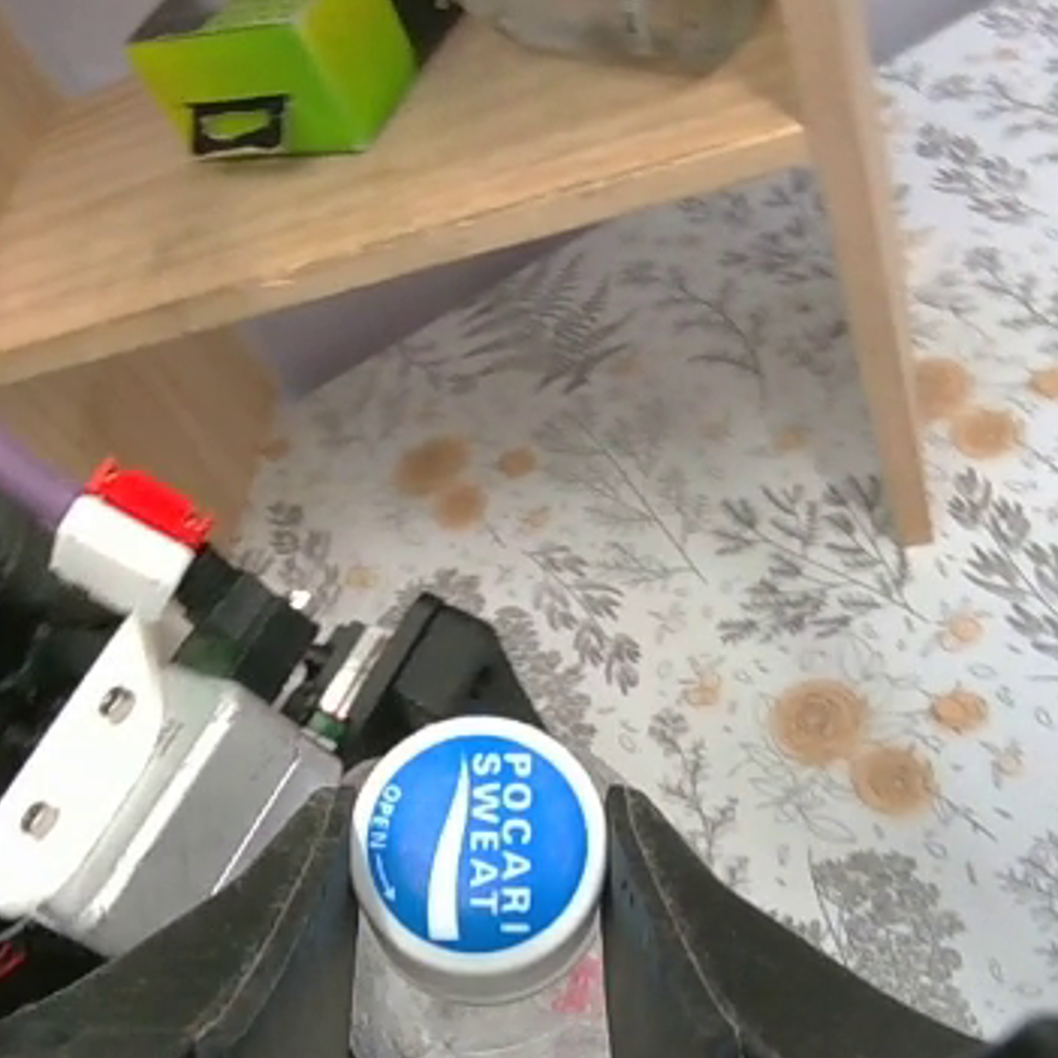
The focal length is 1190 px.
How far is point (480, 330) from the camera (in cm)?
71.5
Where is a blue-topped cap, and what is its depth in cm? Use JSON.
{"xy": [477, 818], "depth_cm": 13.0}
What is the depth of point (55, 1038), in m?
0.073
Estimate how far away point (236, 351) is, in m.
0.719
